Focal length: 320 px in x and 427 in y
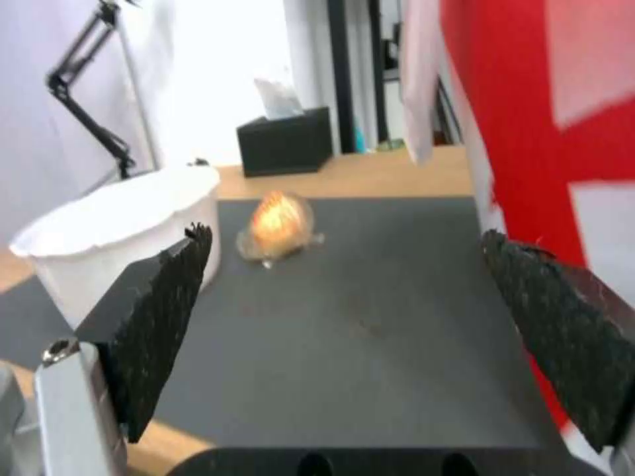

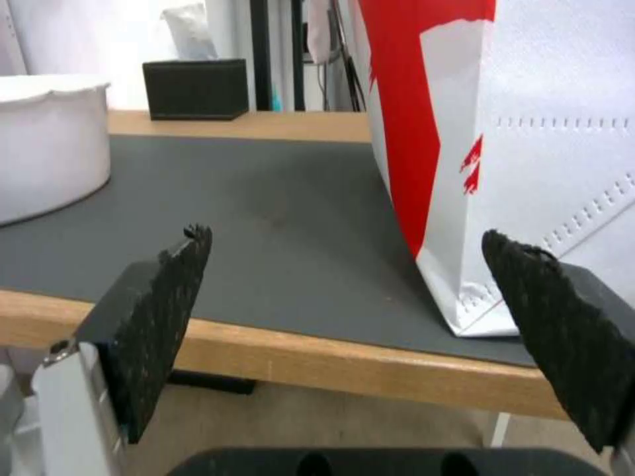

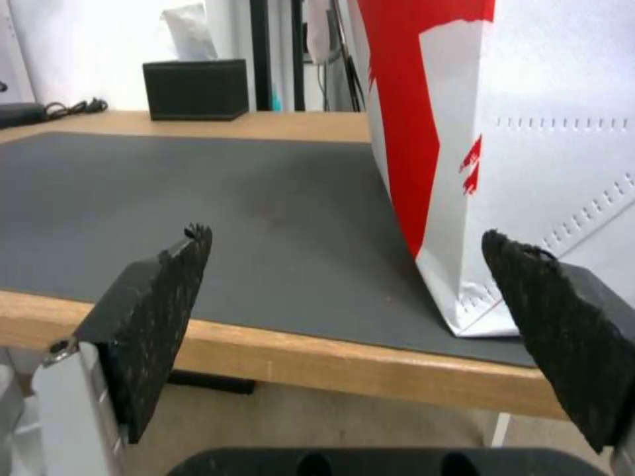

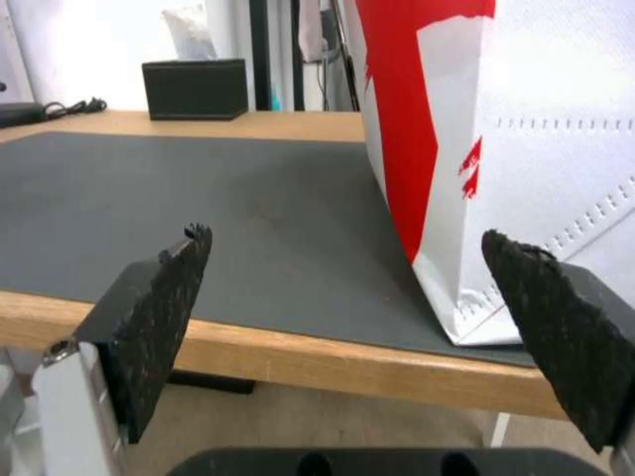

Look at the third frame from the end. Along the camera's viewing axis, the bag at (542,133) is 168mm out.
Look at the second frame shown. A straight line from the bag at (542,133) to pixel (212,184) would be 357mm long.
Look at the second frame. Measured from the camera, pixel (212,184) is 416mm away.
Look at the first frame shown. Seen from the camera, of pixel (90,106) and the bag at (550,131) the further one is pixel (90,106).
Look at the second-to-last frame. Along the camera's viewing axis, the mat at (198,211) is 354mm out.
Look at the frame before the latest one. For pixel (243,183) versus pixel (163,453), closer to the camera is pixel (243,183).
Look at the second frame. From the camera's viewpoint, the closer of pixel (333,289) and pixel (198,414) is pixel (333,289).
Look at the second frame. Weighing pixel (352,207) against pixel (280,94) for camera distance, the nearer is pixel (352,207).
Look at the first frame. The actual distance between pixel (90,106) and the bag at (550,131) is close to 1240mm.
